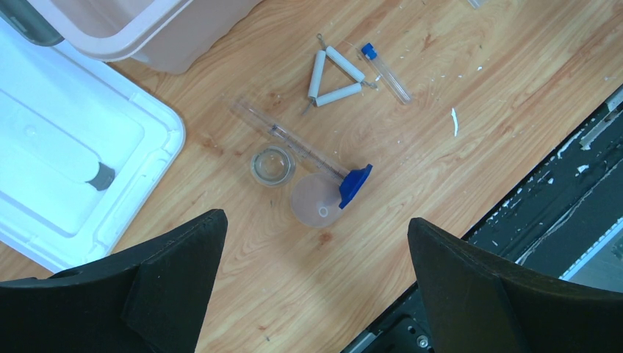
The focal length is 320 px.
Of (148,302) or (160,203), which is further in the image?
(160,203)

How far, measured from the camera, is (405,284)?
38.4cm

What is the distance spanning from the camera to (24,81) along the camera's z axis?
1.137 feet

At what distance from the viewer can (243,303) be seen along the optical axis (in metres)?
0.37

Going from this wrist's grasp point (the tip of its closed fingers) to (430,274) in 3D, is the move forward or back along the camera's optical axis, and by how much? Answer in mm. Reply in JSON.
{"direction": "back", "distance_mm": 31}

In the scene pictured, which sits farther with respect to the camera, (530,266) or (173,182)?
(530,266)

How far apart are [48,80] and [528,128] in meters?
0.56

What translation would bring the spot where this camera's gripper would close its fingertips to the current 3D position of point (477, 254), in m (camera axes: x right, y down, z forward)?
(0.051, 0.005, -0.052)

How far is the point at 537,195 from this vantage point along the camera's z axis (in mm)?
390

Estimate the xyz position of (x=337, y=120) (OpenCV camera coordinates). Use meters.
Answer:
(0.024, -0.069, 0.372)

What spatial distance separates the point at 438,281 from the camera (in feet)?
0.36

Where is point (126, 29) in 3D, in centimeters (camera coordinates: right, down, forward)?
(-13.0, -10.3, 21.5)

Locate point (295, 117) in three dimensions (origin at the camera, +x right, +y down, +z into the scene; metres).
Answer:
(-0.025, -0.072, 0.369)

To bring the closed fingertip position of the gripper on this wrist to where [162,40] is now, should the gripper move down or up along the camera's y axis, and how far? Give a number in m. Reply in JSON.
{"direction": "up", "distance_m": 0.131}

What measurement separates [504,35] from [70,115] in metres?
0.52

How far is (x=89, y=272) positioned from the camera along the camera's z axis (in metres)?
0.07

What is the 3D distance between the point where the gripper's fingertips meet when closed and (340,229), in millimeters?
233

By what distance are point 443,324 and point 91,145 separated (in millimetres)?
395

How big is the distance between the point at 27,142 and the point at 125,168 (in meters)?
0.11

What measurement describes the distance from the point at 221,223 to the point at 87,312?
8.4 cm

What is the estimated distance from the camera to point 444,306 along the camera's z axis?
105 mm

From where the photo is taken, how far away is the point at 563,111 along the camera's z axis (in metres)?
0.39

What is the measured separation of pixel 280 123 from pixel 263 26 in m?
0.11

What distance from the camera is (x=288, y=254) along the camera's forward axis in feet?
1.23
